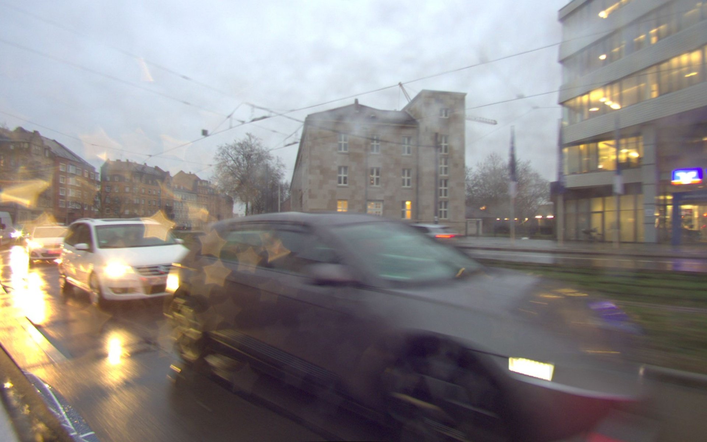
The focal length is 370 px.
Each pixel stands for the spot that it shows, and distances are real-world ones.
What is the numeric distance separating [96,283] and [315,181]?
3273 cm

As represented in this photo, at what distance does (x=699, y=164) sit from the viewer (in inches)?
1003

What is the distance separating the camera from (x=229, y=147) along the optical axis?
65.1m

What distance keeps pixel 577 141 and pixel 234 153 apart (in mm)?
55670

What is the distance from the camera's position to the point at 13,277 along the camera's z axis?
1079 centimetres

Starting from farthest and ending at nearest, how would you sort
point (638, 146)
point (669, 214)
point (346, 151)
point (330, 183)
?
point (346, 151), point (330, 183), point (638, 146), point (669, 214)

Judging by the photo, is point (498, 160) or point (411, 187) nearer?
point (411, 187)

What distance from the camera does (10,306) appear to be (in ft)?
22.4

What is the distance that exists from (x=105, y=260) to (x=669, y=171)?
34235 millimetres

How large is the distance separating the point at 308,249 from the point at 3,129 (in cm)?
5620

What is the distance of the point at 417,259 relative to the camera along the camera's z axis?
3.82m

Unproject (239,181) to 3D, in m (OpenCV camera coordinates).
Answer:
(-18.94, -6.56, 64.38)

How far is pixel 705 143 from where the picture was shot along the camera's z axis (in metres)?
28.0

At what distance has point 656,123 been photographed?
25.4 metres

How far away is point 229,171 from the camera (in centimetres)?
6282

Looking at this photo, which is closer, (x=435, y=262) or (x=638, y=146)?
(x=435, y=262)

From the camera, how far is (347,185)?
43879 millimetres

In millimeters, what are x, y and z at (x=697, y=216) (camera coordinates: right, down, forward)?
(26863, -283, 28240)

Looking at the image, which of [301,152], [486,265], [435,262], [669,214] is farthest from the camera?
[301,152]

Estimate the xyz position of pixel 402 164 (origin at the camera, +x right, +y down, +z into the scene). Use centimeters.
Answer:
(600, -590, 4065)

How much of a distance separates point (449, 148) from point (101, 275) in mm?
38107

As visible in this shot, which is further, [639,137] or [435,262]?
[639,137]

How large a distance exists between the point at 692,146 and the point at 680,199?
7600mm
